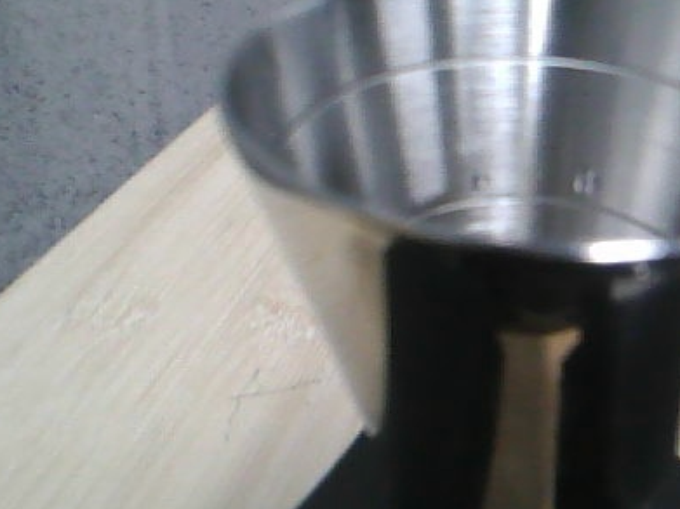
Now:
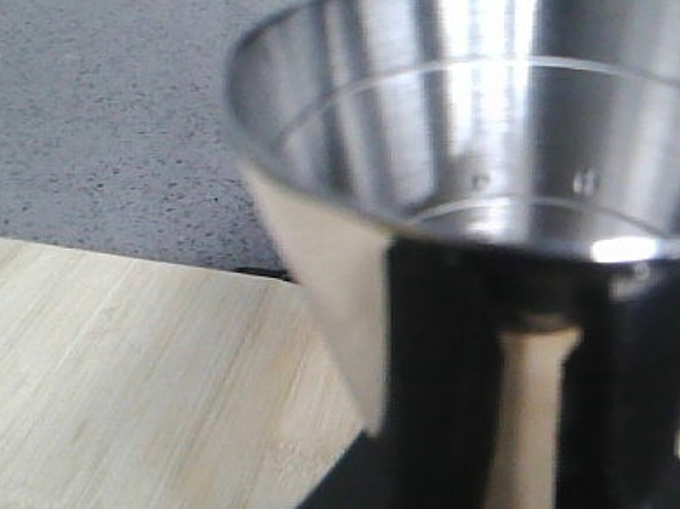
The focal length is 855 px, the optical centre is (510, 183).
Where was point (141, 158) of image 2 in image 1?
hidden
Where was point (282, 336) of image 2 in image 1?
hidden
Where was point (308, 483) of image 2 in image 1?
hidden
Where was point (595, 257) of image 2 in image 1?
moved
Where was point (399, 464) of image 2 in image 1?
on the gripper
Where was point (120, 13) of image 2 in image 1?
out of view
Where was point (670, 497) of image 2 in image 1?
on the gripper
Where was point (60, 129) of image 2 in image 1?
hidden
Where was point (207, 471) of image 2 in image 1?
hidden
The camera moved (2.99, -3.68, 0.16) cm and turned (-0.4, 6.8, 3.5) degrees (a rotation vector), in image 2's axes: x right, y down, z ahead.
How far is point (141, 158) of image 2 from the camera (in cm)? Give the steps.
In image 1: hidden, so can't triangulate
Estimated depth ~ 36.9 cm
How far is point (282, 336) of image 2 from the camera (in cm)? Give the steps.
In image 1: hidden, so can't triangulate
Estimated depth ~ 26.7 cm
